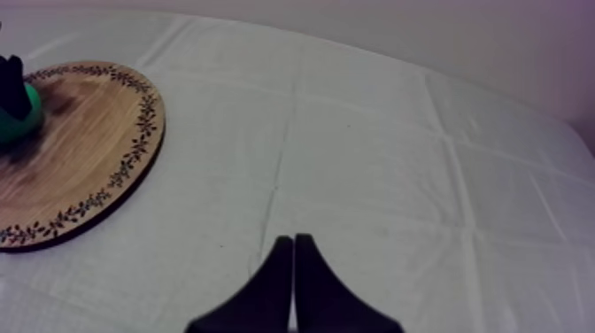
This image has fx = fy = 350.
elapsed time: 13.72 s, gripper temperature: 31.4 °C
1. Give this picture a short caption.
Patterned wooden board on a pale cloth
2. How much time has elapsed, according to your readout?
The elapsed time is 13.72 s.
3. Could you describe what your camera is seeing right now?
A pale, creased covering fills most of the view, with a plain wall behind it. At the left is a round wooden board with a dark leafy pattern around its rim, and something green and black sits on it, partly cut off by the edge of the photo. The dark tips of a gripper show at the bottom.
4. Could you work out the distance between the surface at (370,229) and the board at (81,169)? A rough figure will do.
Around 299 mm.
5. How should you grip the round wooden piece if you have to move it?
Clear off whatever is resting on it first, then grip it firmly by the rim and keep it level.
